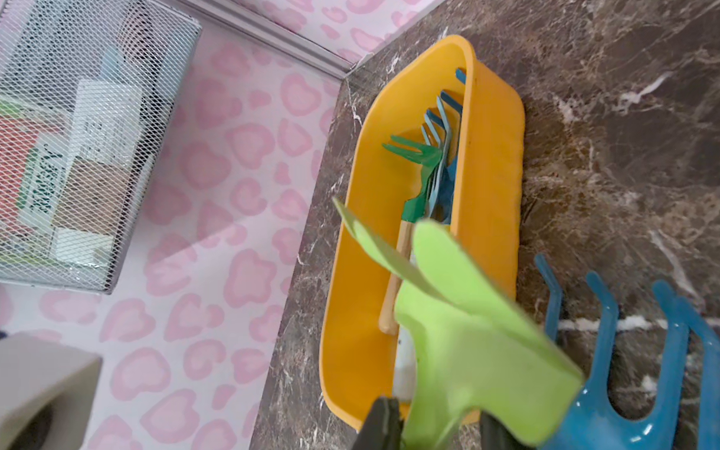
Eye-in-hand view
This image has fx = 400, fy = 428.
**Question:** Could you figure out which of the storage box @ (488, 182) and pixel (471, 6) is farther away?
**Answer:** pixel (471, 6)

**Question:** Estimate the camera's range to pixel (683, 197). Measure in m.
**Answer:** roughly 0.161 m

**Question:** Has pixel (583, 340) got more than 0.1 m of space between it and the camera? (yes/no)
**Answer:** yes

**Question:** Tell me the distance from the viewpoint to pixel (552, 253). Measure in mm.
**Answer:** roughly 224 mm

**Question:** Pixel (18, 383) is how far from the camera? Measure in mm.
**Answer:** roughly 95 mm

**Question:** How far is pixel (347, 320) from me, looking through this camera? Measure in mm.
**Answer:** roughly 342 mm

